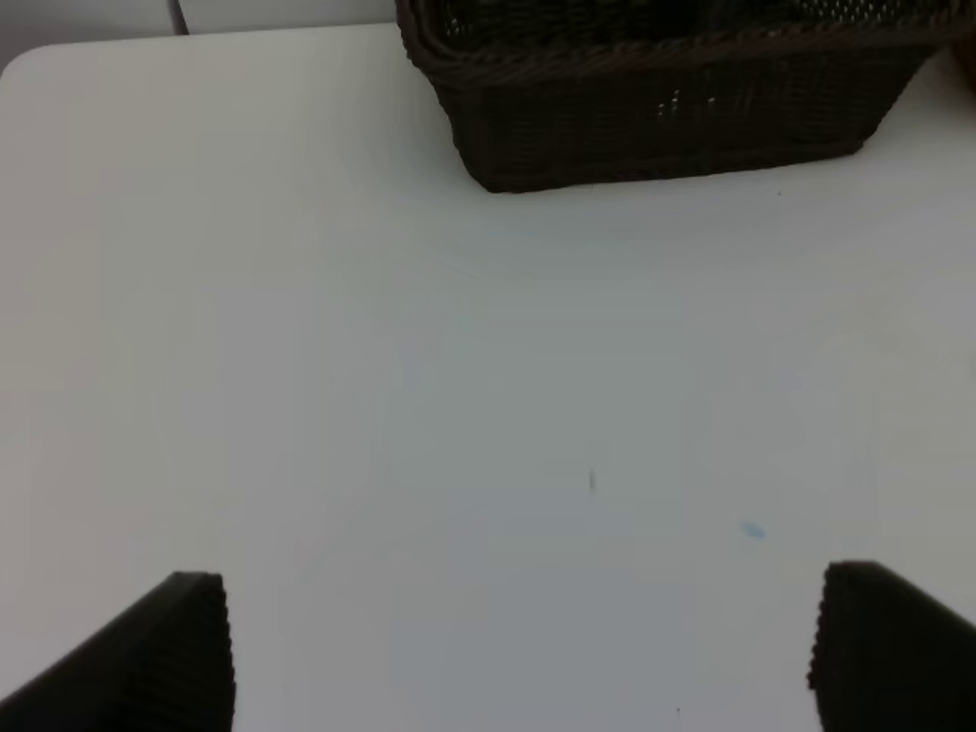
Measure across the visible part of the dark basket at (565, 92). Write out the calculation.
Actual size ~ 25.2 cm
Edges: (438, 96), (898, 96)
Apparent size = 898 - 438 = 460 px
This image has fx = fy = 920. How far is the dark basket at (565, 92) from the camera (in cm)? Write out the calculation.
Distance from the camera = focal length * actual size / apparent size = 920 * 25.2 / 460 = 50.4 cm
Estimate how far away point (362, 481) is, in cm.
42.5
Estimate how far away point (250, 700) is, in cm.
36.6
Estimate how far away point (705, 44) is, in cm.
45.3
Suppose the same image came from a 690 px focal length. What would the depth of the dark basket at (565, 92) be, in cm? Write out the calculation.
Distance from the camera = focal length * actual size / apparent size = 690 * 25.2 / 460 = 37.8 cm
